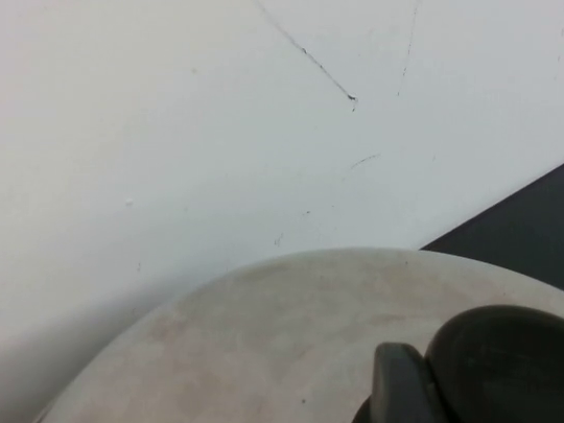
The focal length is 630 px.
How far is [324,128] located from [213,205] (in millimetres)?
76

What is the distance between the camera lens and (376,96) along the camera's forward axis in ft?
1.18

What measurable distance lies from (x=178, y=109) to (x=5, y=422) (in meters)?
0.17

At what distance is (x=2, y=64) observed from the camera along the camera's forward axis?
216mm

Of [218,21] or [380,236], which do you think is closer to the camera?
[218,21]

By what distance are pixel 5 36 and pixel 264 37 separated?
0.11 meters

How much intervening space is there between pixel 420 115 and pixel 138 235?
19.7 cm

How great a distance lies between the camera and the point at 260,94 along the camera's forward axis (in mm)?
300

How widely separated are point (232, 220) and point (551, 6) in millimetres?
273

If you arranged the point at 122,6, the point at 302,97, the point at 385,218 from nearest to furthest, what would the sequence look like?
1. the point at 122,6
2. the point at 302,97
3. the point at 385,218

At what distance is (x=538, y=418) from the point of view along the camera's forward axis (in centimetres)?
9.4

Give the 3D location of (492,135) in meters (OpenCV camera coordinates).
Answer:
(0.153, -0.055, 0.467)

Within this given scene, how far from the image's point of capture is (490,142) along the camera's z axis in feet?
1.54

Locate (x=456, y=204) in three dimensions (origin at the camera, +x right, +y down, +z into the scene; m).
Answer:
(0.133, -0.005, 0.486)

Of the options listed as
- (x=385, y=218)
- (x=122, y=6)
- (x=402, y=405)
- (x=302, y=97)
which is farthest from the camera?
(x=385, y=218)

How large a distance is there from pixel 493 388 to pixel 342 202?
0.950 feet

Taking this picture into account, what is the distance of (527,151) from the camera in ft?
1.70

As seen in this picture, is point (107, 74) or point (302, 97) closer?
point (107, 74)

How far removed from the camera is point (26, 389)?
29.1cm

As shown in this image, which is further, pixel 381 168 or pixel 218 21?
pixel 381 168

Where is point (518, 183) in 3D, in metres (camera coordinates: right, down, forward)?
(0.197, -0.023, 0.536)

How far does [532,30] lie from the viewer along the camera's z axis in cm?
43.3

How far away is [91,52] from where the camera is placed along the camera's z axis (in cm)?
23.5
